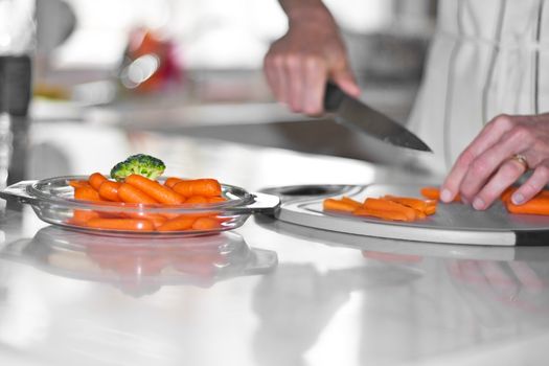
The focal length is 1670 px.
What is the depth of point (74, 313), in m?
1.42
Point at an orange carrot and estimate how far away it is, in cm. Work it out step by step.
Location: (121, 224)
Edge pixels: (86, 223), (154, 226)
Size in pixels = sqrt((154 - 86)**2 + (226 - 223)**2) = 68 px
Real size ~ 6.8 cm
Depth = focal length * real size / size in pixels = 1670 * 6.8 / 68 = 167.0 cm
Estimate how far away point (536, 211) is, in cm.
188.4
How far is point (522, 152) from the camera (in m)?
1.95
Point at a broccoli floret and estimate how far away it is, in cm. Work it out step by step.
Location: (138, 167)
Edge pixels: (111, 170), (165, 165)
Size in pixels = sqrt((165 - 111)**2 + (170 - 165)**2) = 54 px
Real size ~ 5.7 cm
Depth = focal length * real size / size in pixels = 1670 * 5.7 / 54 = 176.3 cm
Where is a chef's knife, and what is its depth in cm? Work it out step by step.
Location: (368, 119)
Edge pixels: (324, 96), (430, 151)
Size in pixels = sqrt((430 - 324)**2 + (151 - 96)**2) = 119 px
Real size ~ 15.7 cm
Depth = focal length * real size / size in pixels = 1670 * 15.7 / 119 = 220.3 cm
